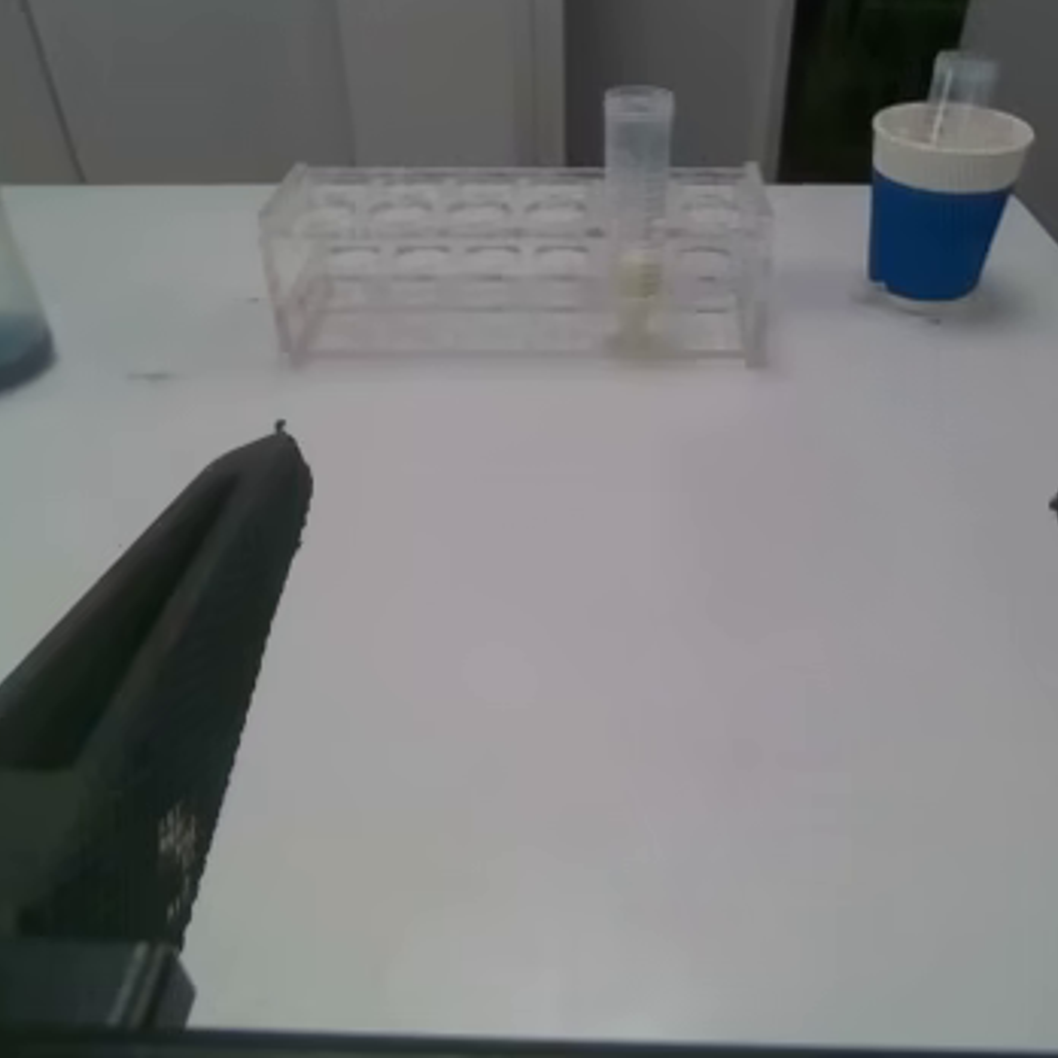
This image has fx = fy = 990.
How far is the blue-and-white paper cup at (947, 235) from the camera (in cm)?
49.5
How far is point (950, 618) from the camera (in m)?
0.346
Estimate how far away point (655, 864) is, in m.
0.274
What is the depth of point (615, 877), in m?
0.271
